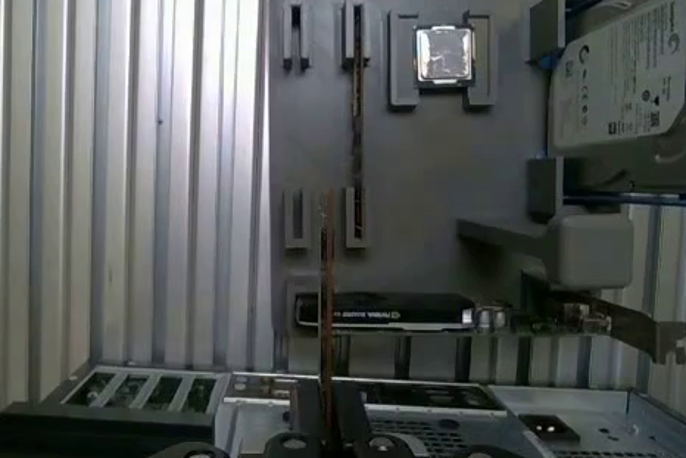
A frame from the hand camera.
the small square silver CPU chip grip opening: 3.4 cm
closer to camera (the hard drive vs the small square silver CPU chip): the hard drive
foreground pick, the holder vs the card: the card
